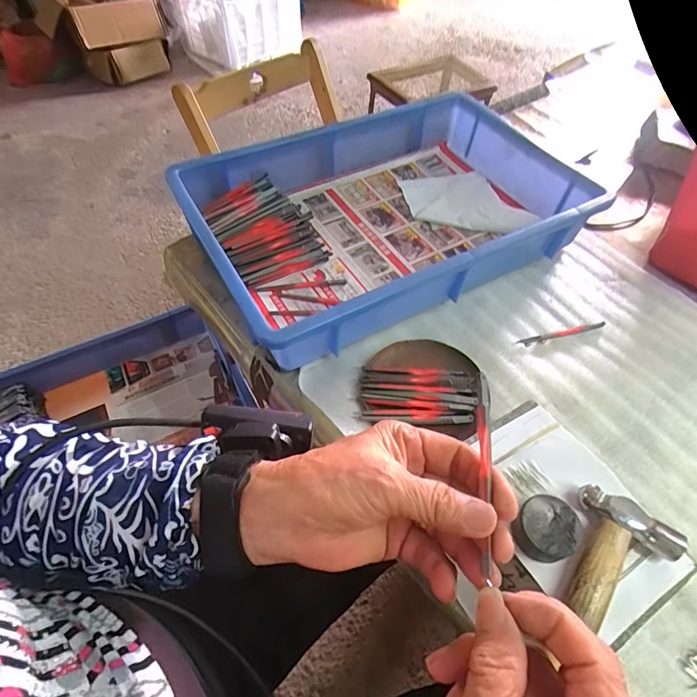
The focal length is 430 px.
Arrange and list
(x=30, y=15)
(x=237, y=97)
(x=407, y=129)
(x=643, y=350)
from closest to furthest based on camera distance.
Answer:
(x=643, y=350) → (x=407, y=129) → (x=237, y=97) → (x=30, y=15)

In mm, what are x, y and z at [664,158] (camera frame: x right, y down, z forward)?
(471, -284, 639)

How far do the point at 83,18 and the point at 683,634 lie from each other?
2262 millimetres

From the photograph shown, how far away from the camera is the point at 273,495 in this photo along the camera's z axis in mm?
213

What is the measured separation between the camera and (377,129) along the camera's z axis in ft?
1.89

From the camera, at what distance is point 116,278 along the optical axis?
1.24 m

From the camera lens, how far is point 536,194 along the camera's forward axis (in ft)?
1.82

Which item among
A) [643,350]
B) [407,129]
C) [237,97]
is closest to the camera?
[643,350]

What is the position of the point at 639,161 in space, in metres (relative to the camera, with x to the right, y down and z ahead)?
(0.452, -0.290, 0.664)

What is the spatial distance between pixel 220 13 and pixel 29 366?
6.193 feet

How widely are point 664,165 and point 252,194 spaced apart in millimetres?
610

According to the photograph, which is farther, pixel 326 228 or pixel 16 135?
pixel 16 135

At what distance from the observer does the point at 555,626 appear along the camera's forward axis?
16.9 centimetres

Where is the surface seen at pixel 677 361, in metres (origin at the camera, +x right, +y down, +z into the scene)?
(0.334, 0.013, 0.435)

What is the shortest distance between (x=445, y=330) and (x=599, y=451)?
7.06 inches

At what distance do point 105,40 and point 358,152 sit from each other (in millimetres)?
1753

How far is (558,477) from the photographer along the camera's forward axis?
1.008 feet

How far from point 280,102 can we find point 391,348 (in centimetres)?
165.6

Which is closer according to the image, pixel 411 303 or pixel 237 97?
pixel 411 303

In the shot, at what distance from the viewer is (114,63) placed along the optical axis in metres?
1.73

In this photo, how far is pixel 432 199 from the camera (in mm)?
566

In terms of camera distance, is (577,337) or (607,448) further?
(577,337)

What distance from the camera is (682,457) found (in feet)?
1.24
